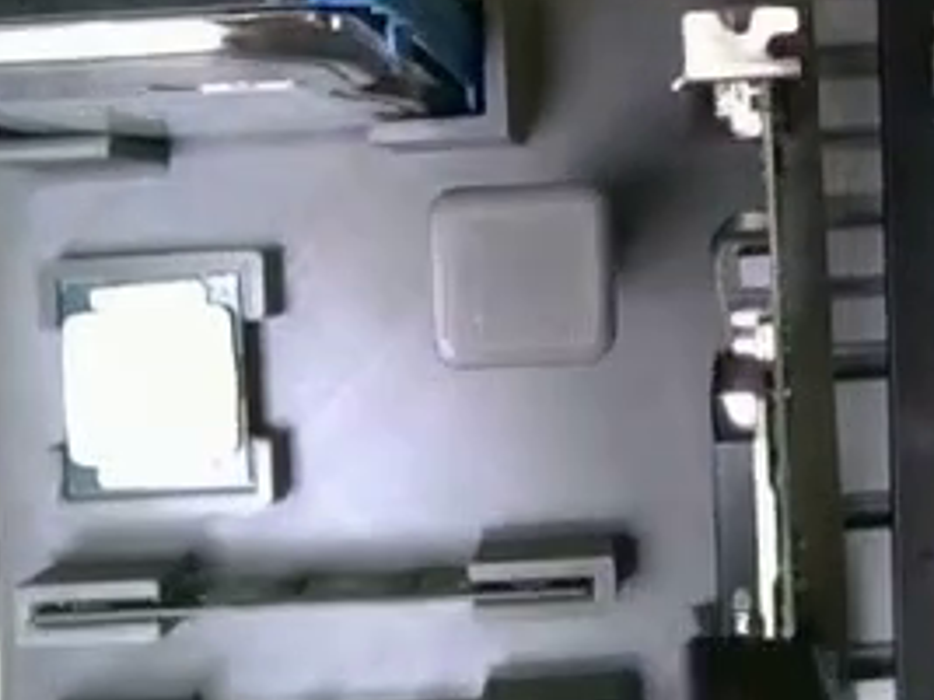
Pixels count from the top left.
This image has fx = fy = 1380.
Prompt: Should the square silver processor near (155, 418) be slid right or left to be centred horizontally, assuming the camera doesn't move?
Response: Right

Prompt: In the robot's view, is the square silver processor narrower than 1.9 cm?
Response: No

